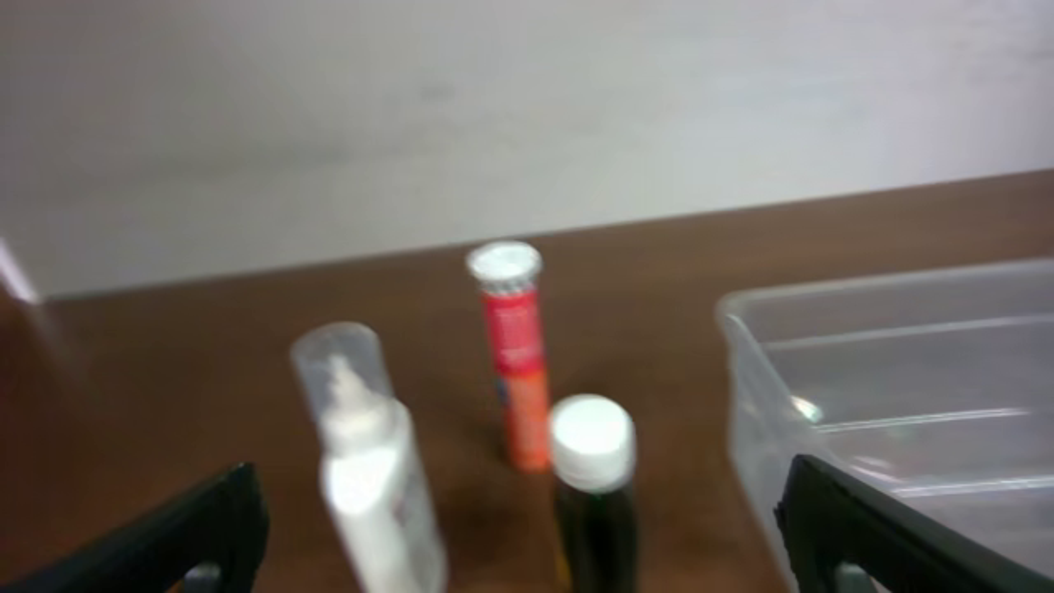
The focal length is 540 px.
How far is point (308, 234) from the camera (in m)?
0.62
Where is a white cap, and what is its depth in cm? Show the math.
Pixel: (590, 425)
Opposite edges: (592, 396), (592, 491)
Apparent span = 491 - 396 = 95 px
Physical span ~ 3.4 cm
Distance = focal length * physical span / apparent span = 540 * 3.4 / 95 = 19.3 cm
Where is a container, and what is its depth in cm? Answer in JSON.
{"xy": [891, 368], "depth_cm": 30.7}
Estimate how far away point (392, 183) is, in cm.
59.6
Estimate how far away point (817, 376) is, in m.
0.31
